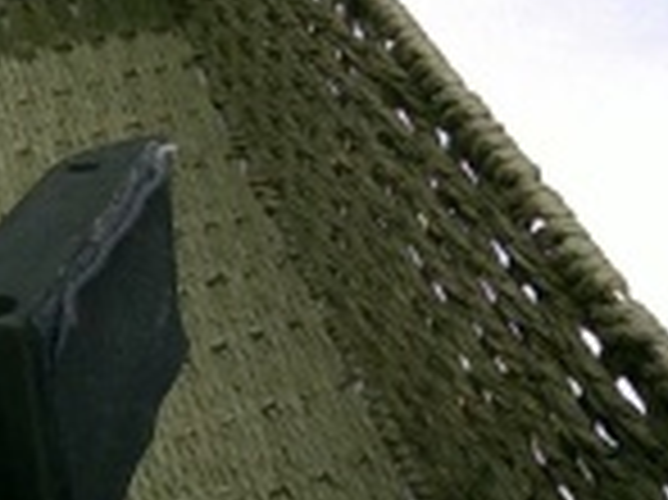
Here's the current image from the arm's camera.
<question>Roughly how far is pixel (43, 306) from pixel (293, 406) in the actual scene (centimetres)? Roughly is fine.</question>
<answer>Around 20 centimetres.</answer>
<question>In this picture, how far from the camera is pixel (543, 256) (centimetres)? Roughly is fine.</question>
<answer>About 17 centimetres.</answer>
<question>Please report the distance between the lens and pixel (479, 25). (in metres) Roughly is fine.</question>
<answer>It's roughly 0.40 metres from the lens.</answer>
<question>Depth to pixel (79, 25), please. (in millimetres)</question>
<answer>About 381 millimetres from the camera.</answer>
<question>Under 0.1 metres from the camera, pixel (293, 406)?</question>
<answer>no</answer>
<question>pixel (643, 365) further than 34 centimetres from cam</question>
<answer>no</answer>
